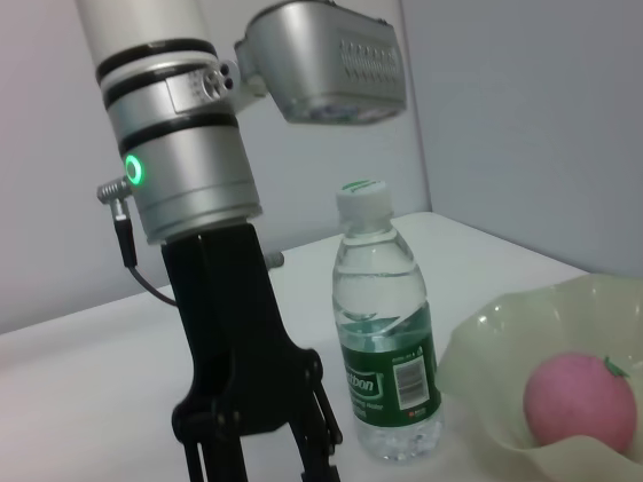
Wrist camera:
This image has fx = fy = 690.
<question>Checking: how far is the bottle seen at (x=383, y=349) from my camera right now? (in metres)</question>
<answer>0.414 m</answer>
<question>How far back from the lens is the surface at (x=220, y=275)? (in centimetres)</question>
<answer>30.6 cm</answer>
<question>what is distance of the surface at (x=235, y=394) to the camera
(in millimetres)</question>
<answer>303 mm</answer>
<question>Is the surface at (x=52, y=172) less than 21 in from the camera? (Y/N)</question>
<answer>N</answer>
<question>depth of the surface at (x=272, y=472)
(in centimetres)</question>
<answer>45.5 cm</answer>
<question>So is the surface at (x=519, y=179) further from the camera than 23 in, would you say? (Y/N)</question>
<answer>Y</answer>
